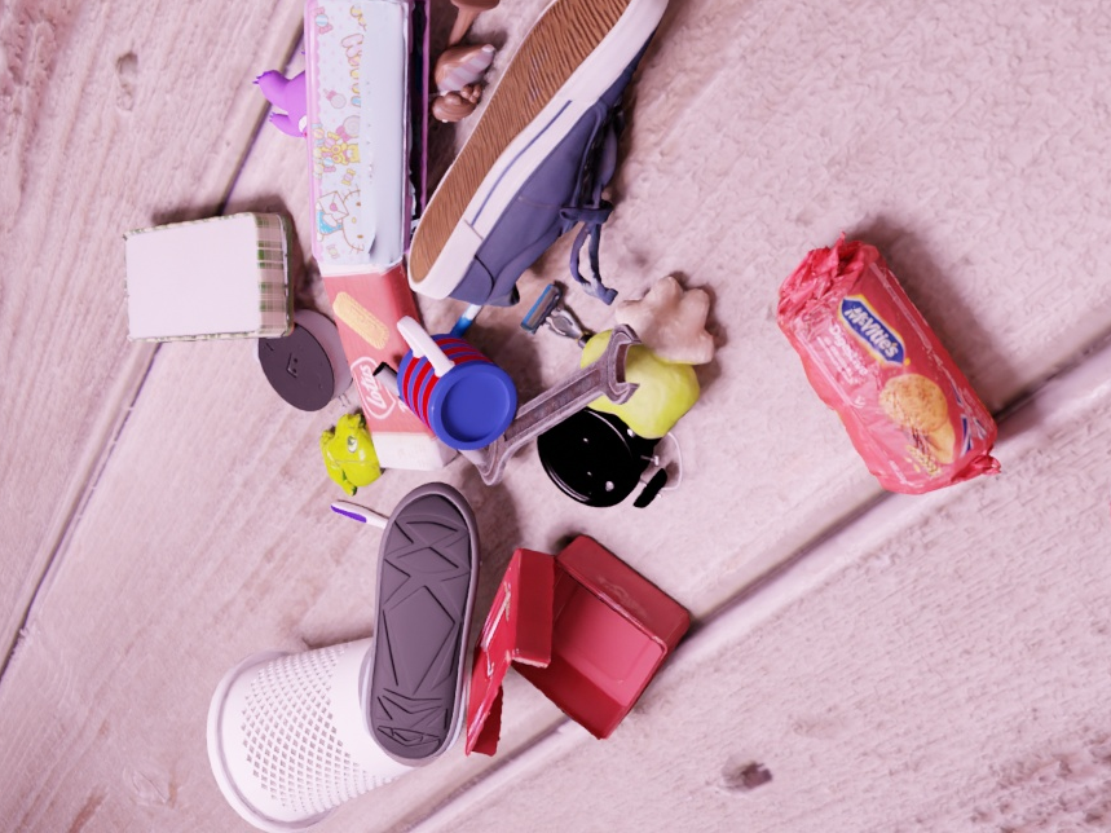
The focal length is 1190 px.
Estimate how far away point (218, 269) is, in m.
1.097
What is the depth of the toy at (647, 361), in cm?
86.7
